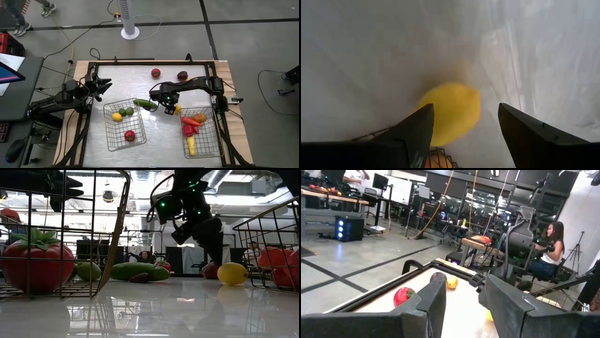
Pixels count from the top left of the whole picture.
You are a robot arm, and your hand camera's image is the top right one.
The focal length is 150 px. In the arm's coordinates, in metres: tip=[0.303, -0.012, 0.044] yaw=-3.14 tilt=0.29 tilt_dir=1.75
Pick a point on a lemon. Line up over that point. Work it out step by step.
Lemon: pixel (451, 112)
Spot straight below the gripper: (461, 85)
Error right in the picture ≈ -0.009 m
Error up in the picture ≈ -0.015 m
Picture right, in the arm's axes = (cos(yaw), sin(yaw)) = (cos(-3.14), sin(-3.14)) = (-1.000, -0.002)
Picture up, in the arm's axes = (-sin(yaw), cos(yaw)) = (0.002, -1.000)
Move = error right × picture right + error up × picture up = -0.009 × (-1.000, -0.002) + (-0.015) × (0.002, -1.000) = (0.009, 0.015) m
Goal = tip + move = (0.303, -0.012) + (0.009, 0.015) = (0.312, 0.003) m
Distance to move = √(0.009² + 0.015²) = 0.017 m
Lined up to begin with (within 0.02 m)? 0.017 < 0.02, so yes
